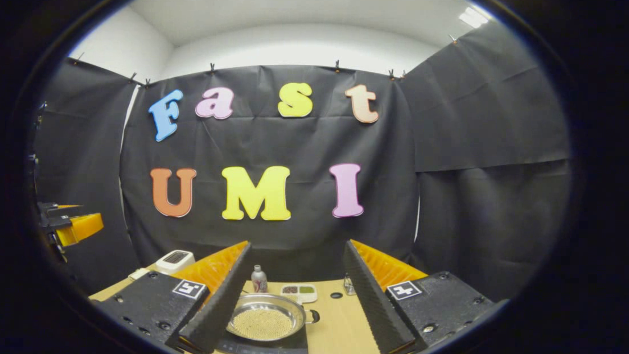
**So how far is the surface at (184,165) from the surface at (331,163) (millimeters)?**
Approximately 816 millimeters

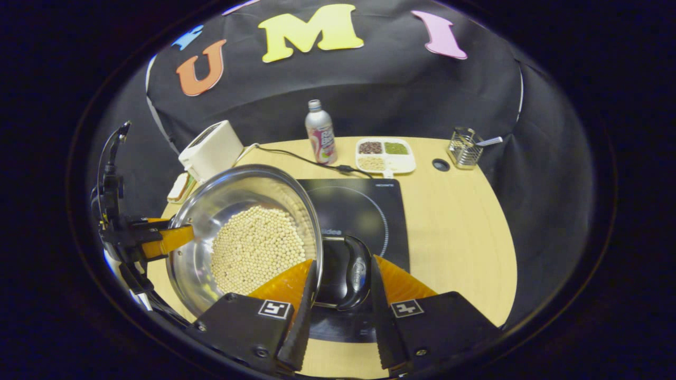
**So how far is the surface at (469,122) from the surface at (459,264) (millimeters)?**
Approximately 610 millimeters

